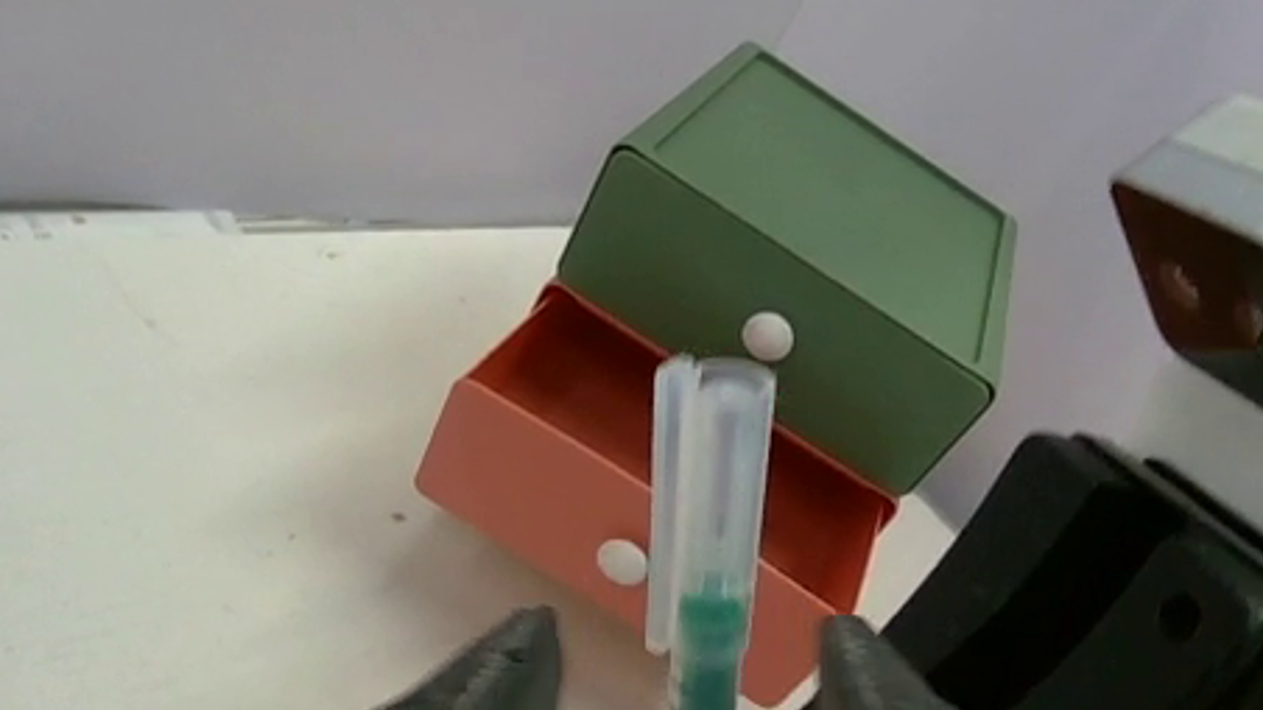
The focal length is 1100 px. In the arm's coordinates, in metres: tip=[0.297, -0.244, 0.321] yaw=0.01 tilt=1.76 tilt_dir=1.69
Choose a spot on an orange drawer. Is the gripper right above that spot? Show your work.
Orange drawer: at (537, 459)
Spot straight below the gripper: (685, 637)
Error right in the image ≈ 0.006 m (measured parallel to the ground, though from here the point appears left of the landing spot)
Error up in the image ≈ 0.242 m
Image right, in the arm's axes = (cos(yaw), sin(yaw)) = (cos(0.01), sin(0.01)) = (1.000, 0.010)
Image up, in the arm's axes = (-sin(yaw), cos(yaw)) = (-0.010, 1.000)
Move = error right × image right + error up × image up = 0.006 × (1.000, 0.010) + 0.242 × (-0.010, 1.000) = (0.004, 0.242) m
New position = tip + move = (0.297, -0.244) + (0.004, 0.242) = (0.301, -0.002) m
Distance to move = √(0.004² + 0.242²) = 0.242 m
Lined up (within 0.02 m)? 0.242 ≥ 0.02, so no
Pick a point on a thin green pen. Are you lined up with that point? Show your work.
Thin green pen: at (711, 406)
Spot straight below the gripper: (685, 637)
Error right in the image ≈ -0.013 m (measured parallel to the ground, though from here the point appears right of the landing spot)
Error up in the image ≈ 0.006 m
Image right, in the arm's axes = (cos(yaw), sin(yaw)) = (cos(0.01), sin(0.01)) = (1.000, 0.010)
Image up, in the arm's axes = (-sin(yaw), cos(yaw)) = (-0.010, 1.000)
Move = error right × image right + error up × image up = -0.013 × (1.000, 0.010) + 0.006 × (-0.010, 1.000) = (-0.013, 0.006) m
New position = tip + move = (0.297, -0.244) + (-0.013, 0.006) = (0.284, -0.238) m
Distance to move = √((-0.013)² + 0.006²) = 0.014 m
Lined up (within 0.02 m)? 0.014 < 0.02, so yes
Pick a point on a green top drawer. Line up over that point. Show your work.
Green top drawer: at (755, 197)
Spot straight below the gripper: (685, 637)
Error right in the image ≈ 0.049 m
Error up in the image ≈ 0.342 m
Image right, in the arm's axes = (cos(yaw), sin(yaw)) = (cos(0.01), sin(0.01)) = (1.000, 0.010)
Image up, in the arm's axes = (-sin(yaw), cos(yaw)) = (-0.010, 1.000)
Move = error right × image right + error up × image up = 0.049 × (1.000, 0.010) + 0.342 × (-0.010, 1.000) = (0.046, 0.342) m
New position = tip + move = (0.297, -0.244) + (0.046, 0.342) = (0.343, 0.098) m
Distance to move = √(0.046² + 0.342²) = 0.345 m
Lined up before moving (within 0.02 m)? 0.345 ≥ 0.02, so no
